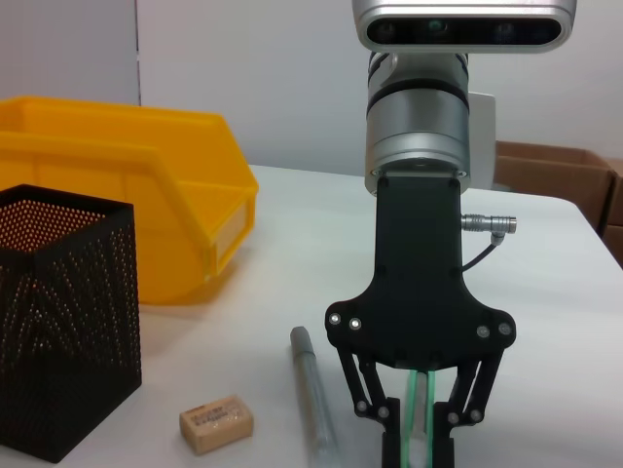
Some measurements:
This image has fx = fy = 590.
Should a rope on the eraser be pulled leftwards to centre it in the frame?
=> no
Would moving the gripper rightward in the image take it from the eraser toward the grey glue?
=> yes
